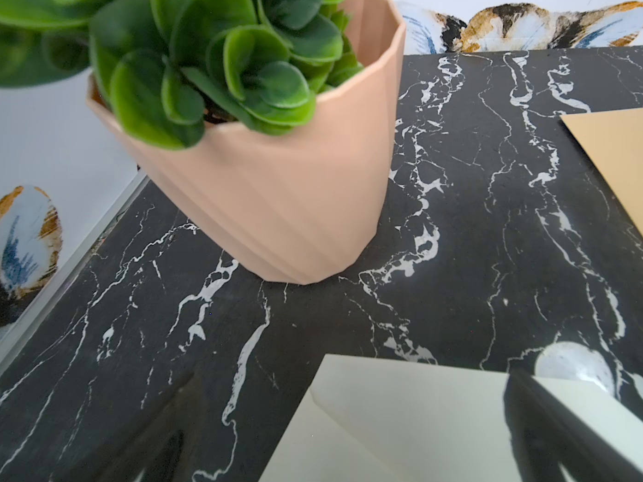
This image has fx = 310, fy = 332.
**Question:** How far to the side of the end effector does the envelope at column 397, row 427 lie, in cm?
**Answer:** 1.9 centimeters to the right

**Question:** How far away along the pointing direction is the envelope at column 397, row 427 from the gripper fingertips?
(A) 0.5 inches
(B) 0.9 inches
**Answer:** B

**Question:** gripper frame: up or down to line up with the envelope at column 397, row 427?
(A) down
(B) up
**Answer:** A

